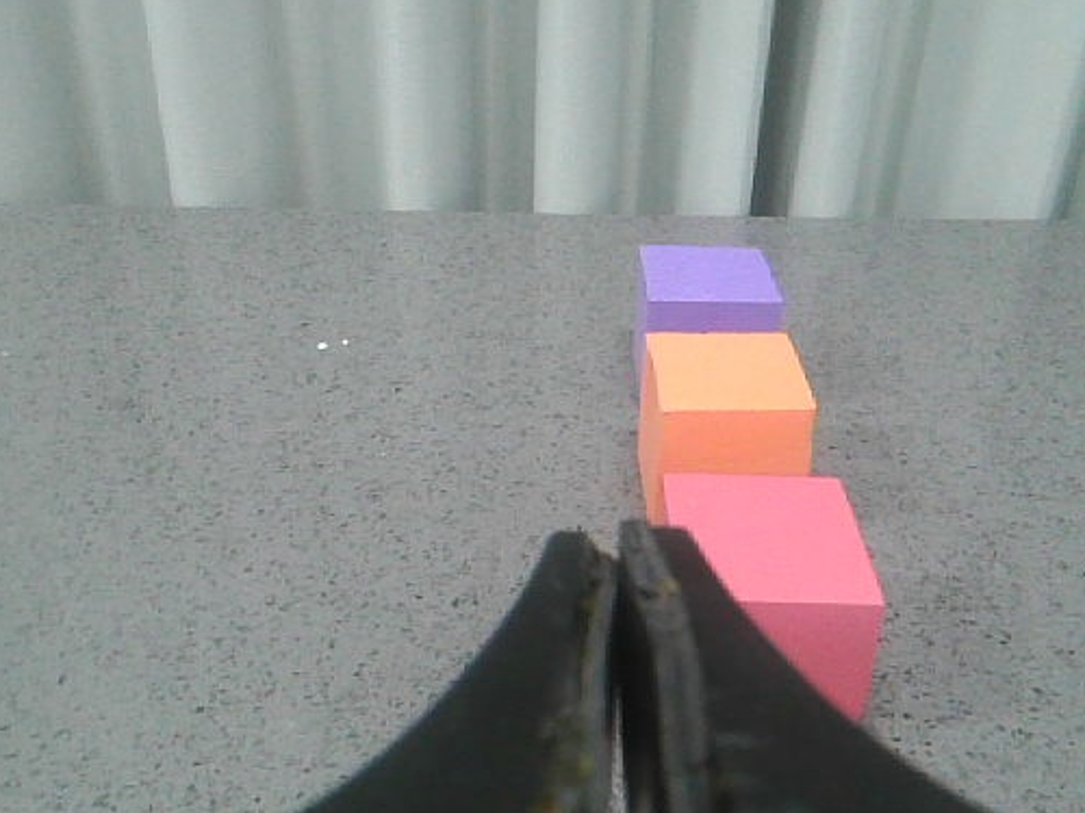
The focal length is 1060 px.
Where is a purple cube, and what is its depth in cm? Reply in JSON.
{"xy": [695, 287], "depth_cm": 48.6}
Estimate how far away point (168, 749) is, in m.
0.326
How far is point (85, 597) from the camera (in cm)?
38.1
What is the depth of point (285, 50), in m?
0.680
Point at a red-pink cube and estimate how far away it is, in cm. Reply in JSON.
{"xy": [782, 545], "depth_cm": 32.7}
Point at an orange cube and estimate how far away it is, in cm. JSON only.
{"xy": [730, 406], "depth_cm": 39.2}
